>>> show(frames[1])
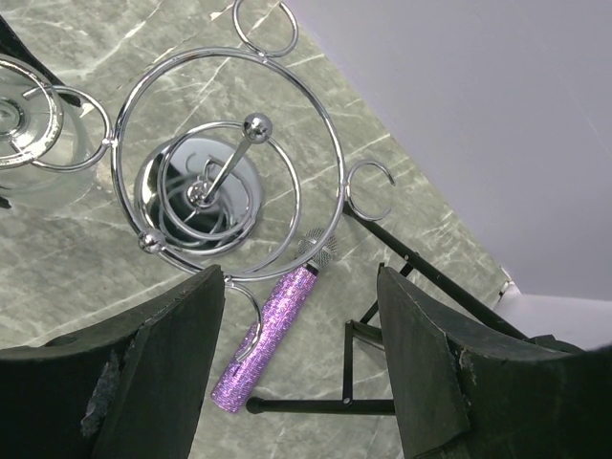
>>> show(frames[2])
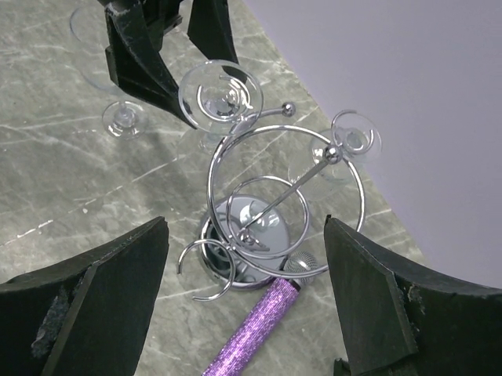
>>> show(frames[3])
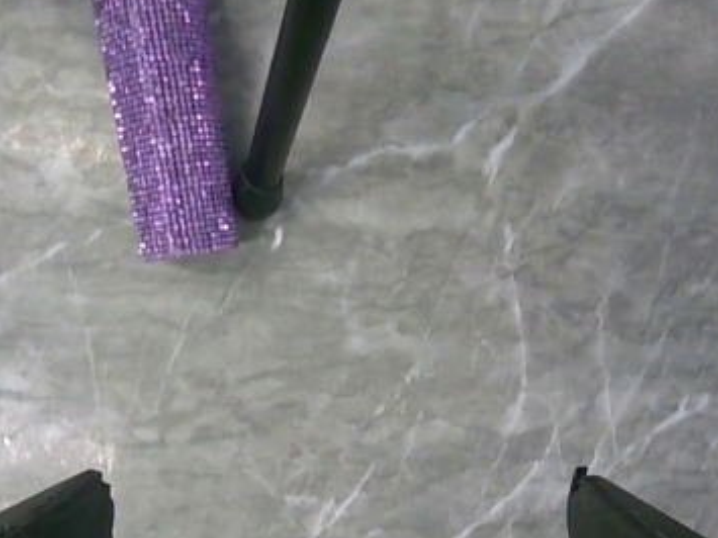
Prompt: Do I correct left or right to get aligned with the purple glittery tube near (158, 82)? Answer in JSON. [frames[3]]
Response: {"result": "left"}

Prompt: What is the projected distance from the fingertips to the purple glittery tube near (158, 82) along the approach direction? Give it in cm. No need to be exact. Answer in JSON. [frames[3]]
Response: {"result_cm": 17}

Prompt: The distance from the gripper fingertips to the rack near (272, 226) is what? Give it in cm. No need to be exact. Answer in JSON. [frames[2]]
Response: {"result_cm": 34}

